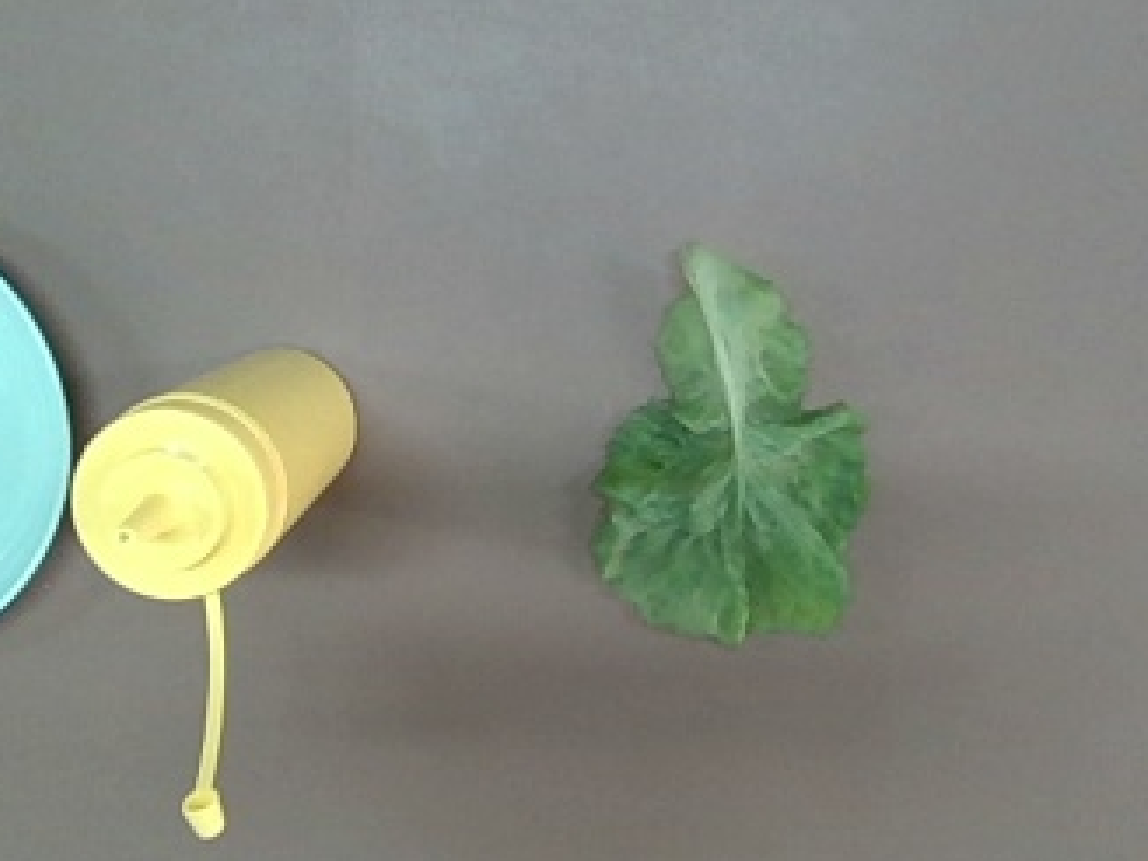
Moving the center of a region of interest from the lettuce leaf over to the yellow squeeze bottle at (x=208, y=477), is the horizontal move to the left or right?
left
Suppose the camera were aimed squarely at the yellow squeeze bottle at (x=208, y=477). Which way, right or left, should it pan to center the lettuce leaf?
right
